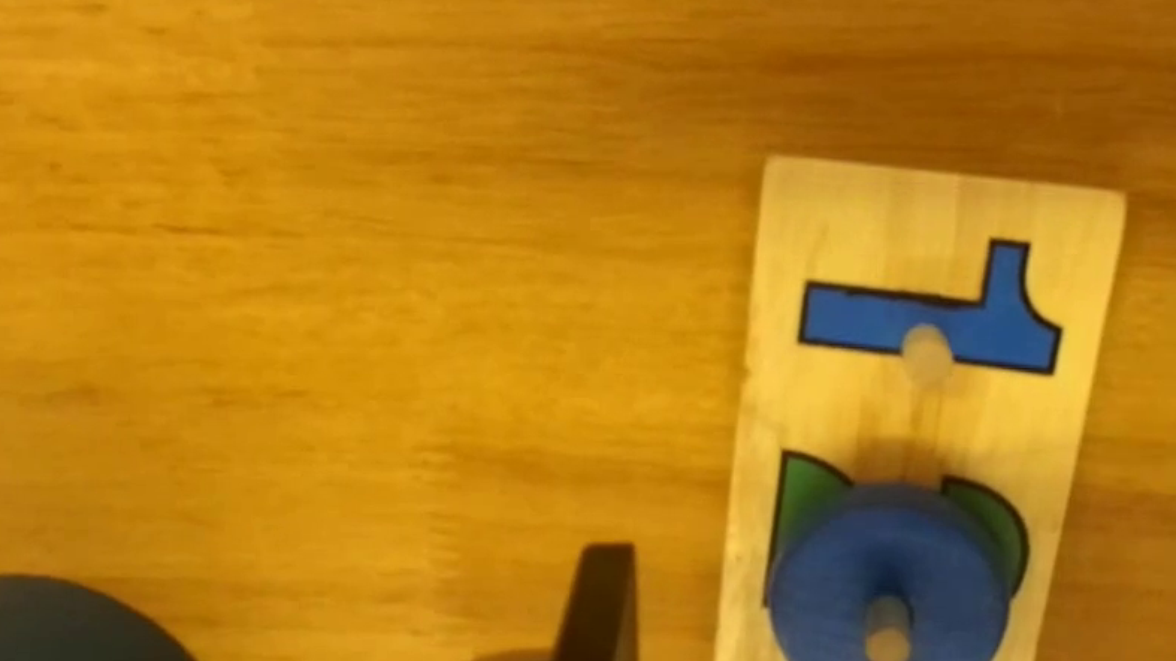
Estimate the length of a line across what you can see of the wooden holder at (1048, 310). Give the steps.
Physical size: about 5.6 cm
Edge pixels: (731, 480), (1064, 517)
Size in pixels = sqrt((1064 - 731)^2 + (517 - 480)^2) = 335 px
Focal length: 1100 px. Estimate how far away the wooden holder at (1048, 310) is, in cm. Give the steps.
Distance from the camera = focal length * physical size / size in pixels = 1100 * 5.6 / 335 = 18.4 cm
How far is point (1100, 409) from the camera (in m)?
0.18
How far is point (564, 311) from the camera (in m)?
0.18
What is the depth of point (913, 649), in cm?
17.7
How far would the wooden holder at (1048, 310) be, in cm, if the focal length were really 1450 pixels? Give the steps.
Distance from the camera = focal length * physical size / size in pixels = 1450 * 5.6 / 335 = 24.2 cm
